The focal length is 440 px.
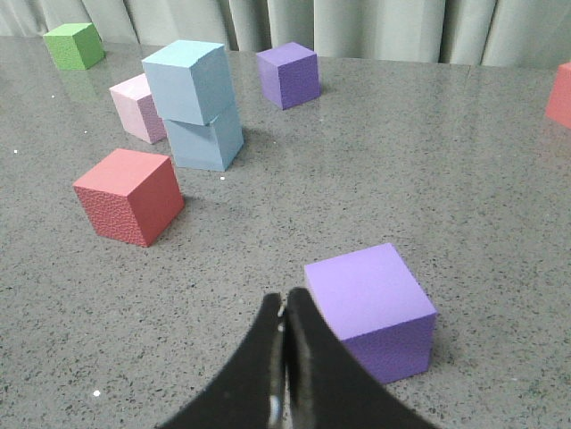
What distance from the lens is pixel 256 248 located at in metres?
0.386

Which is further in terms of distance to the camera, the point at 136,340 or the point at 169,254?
the point at 169,254

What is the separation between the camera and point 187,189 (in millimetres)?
466

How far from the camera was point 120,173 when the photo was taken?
39.1 centimetres

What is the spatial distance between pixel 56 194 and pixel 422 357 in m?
0.407

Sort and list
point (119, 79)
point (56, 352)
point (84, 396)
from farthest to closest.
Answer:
1. point (119, 79)
2. point (56, 352)
3. point (84, 396)

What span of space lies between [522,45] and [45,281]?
64.3cm

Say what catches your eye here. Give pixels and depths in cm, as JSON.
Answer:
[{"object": "purple cube", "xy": [370, 307], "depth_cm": 25.4}]

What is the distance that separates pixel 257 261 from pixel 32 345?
180mm

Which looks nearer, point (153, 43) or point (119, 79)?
point (119, 79)

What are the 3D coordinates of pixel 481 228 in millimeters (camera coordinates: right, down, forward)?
(170, 21, 378)

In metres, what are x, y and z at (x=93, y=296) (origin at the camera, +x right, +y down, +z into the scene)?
(-0.155, 0.075, 0.363)

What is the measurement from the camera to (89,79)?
728 mm

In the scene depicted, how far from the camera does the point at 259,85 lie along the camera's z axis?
0.652 metres

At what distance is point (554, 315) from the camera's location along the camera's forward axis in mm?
307

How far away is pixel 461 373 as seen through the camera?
11.09 inches

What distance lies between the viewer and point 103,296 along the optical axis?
362mm

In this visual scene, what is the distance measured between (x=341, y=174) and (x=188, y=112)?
16.8cm
